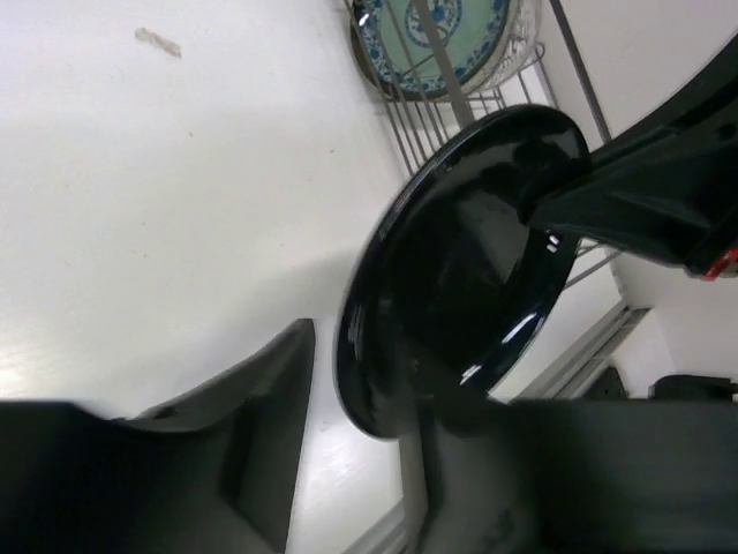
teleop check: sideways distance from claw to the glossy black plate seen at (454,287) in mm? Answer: right 44
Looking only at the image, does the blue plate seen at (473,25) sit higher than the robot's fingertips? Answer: yep
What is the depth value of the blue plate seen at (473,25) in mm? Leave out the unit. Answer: 383
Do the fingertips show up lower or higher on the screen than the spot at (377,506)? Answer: higher
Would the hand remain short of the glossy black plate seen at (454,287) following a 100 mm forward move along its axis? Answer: nope
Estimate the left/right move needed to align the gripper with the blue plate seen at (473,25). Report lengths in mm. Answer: right 92
